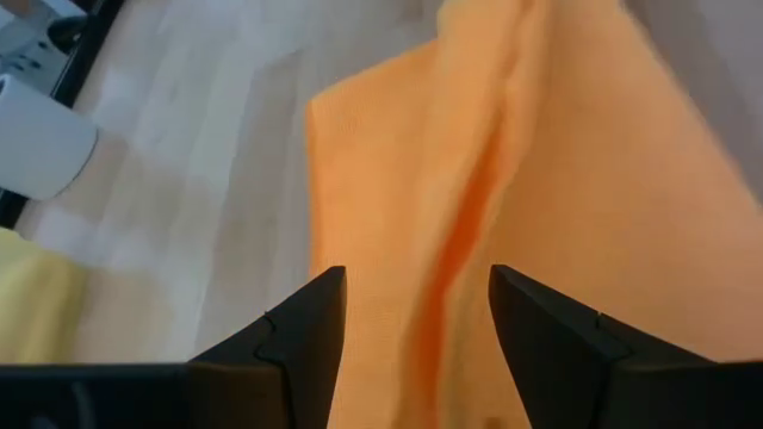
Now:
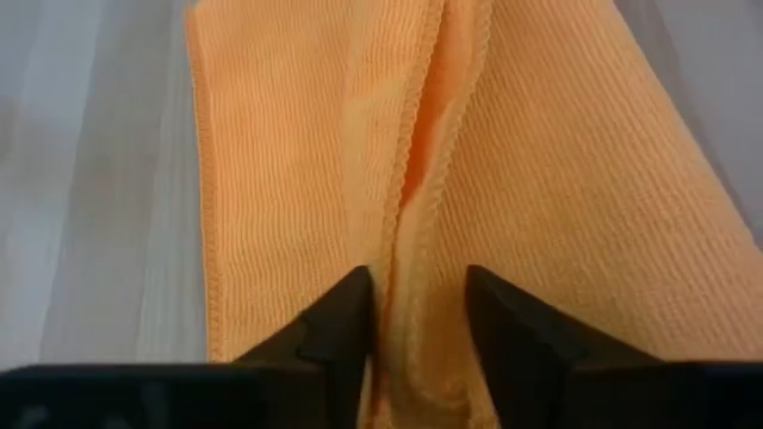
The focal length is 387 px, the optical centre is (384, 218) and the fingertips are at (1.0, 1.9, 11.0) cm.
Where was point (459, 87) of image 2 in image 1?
[506, 171]
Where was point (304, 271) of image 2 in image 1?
[386, 318]
